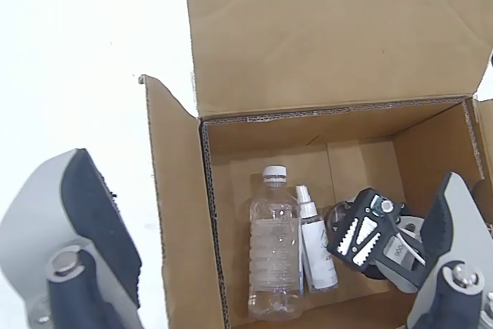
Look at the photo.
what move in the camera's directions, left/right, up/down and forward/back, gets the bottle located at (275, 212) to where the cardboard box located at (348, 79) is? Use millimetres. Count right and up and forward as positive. [69, 141, -92]
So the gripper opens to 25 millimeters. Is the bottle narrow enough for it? No.
